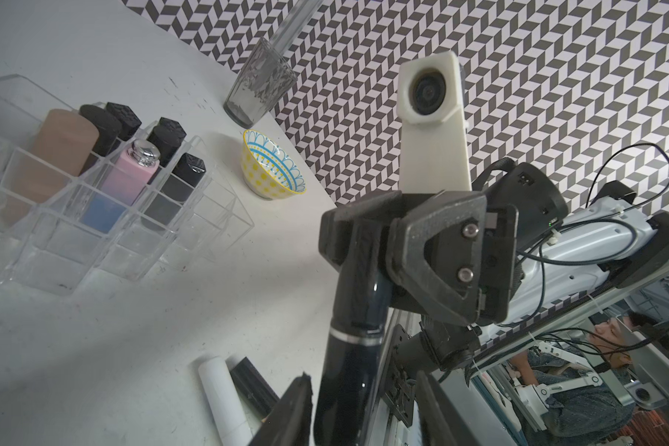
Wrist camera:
For alignment with the white tube @ (224,401), the direction of travel is left.
In the pointing direction, the distance still to close between the jaws and the white tube @ (224,401) is 5.4 cm.
In tool coordinates, the vertical delta from the gripper's pointing axis to the white tube @ (224,401) is 9.9 cm down.
